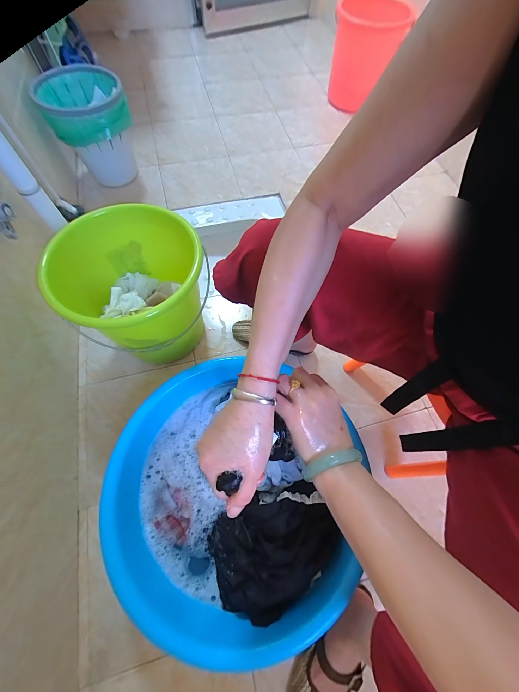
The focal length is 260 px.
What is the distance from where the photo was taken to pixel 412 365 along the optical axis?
1.637ft

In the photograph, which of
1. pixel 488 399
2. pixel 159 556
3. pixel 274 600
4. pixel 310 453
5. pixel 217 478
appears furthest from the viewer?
pixel 159 556

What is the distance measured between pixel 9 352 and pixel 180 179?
894 millimetres

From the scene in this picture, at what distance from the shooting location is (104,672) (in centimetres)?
51.1

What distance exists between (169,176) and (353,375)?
3.431 feet

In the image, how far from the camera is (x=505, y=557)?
0.28m

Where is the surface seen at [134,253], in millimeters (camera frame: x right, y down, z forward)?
(-334, -248, 710)

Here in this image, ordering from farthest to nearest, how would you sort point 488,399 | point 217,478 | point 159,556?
point 159,556, point 488,399, point 217,478

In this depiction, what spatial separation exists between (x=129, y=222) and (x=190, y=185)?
1.850ft

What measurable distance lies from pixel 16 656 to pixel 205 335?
26.60 inches

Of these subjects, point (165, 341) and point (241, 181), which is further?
point (241, 181)

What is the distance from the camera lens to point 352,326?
439 mm

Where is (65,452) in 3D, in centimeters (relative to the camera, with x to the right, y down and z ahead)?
(-44.5, 24.4, 60.7)

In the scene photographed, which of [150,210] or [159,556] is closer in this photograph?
[159,556]

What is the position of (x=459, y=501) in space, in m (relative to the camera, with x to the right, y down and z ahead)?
(0.294, 0.228, 0.388)

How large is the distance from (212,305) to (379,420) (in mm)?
596

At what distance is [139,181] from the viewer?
1045 mm

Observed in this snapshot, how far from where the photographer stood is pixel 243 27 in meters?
1.59

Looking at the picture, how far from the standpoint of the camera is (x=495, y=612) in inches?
6.44

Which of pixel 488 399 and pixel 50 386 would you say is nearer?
pixel 488 399

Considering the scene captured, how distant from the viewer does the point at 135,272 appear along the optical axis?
2.424 feet

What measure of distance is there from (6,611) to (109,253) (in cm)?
68.8

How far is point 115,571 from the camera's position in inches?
17.91
